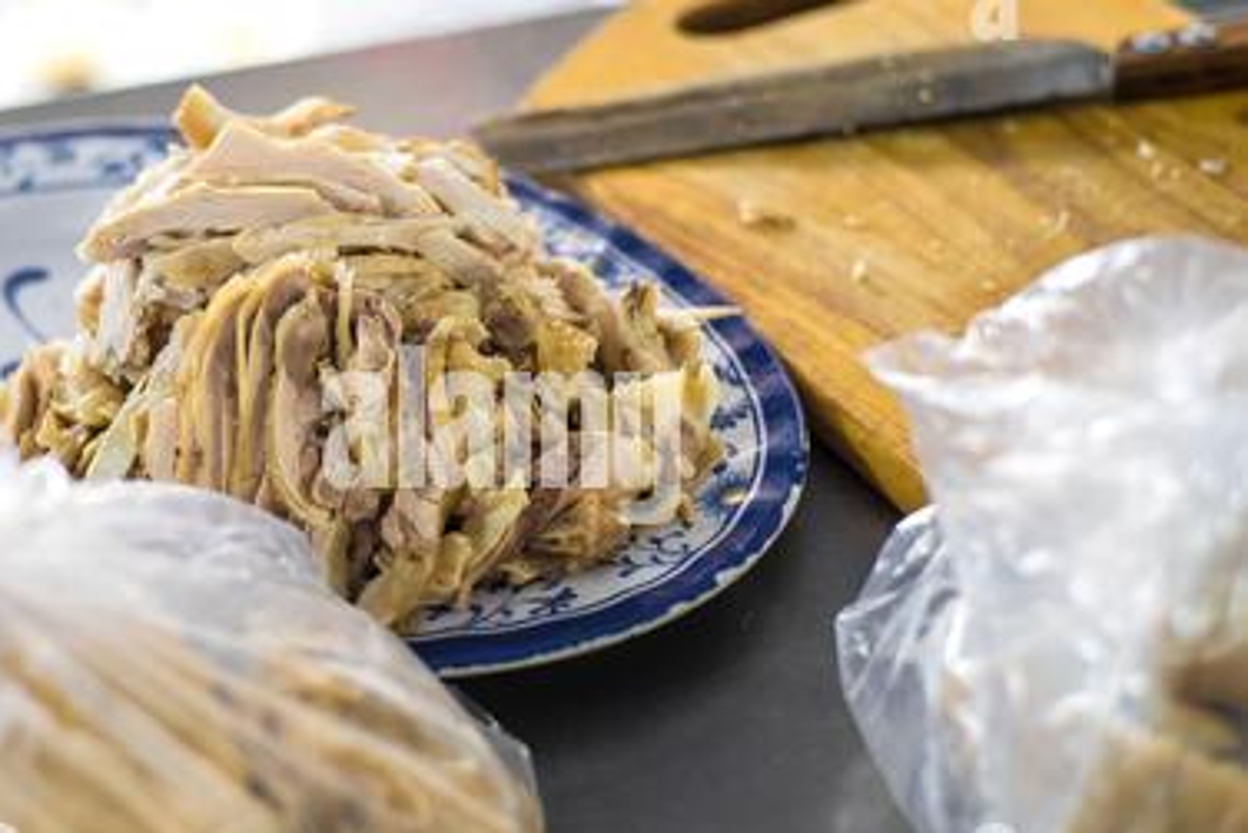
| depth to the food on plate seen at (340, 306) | 0.862 meters |
